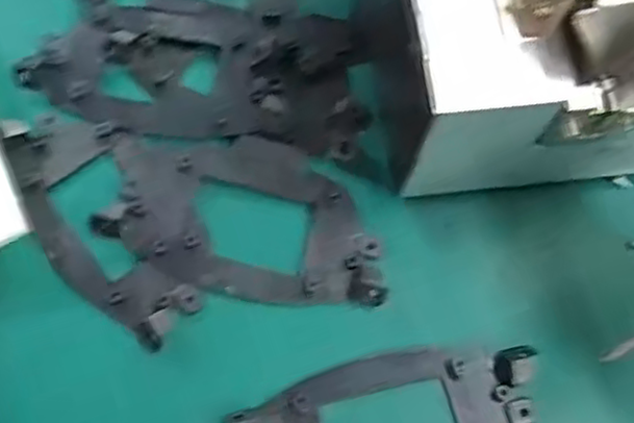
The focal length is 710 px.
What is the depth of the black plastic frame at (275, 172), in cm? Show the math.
Opposite edges: (91, 217), (386, 290)
Real size ≈ 13.3 cm
Apparent size = √((386 − 91)² + (290 − 217)²) = 304 px
Distance from the camera = focal length × real size ÷ apparent size = 710 × 13.3 ÷ 304 = 31.1 cm
